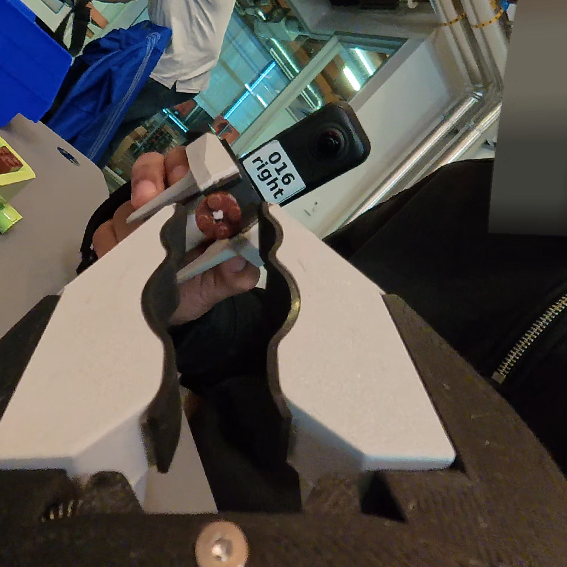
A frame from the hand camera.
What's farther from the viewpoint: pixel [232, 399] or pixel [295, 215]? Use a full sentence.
Depth comparison of pixel [232, 399] and pixel [295, 215]: the farther is pixel [295, 215].
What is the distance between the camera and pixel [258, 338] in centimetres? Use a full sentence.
Pixel [258, 338] has a depth from the camera of 39.4 centimetres.
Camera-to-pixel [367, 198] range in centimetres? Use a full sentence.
From the look of it, pixel [367, 198] is 336.4 centimetres from the camera.
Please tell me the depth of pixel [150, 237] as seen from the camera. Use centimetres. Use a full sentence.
The z-distance from the camera to pixel [150, 237] is 10.9 centimetres.
